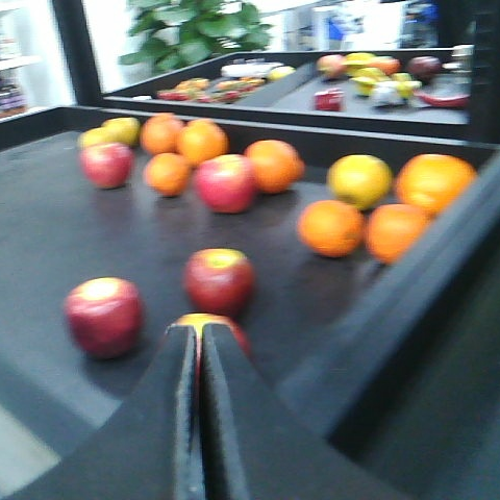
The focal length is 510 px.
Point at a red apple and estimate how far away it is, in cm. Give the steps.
Pixel: (103, 307)
Edges: (95, 279), (117, 355)
Apparent span = √((117 − 95)² + (355 − 279)²) = 79 px
True span ≈ 8.1 cm
Depth = focal length × true span ÷ apparent span = 510 × 8.1 ÷ 79 = 52.3 cm
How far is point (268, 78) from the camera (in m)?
1.778
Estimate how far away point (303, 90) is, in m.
1.593
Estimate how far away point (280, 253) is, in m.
0.697
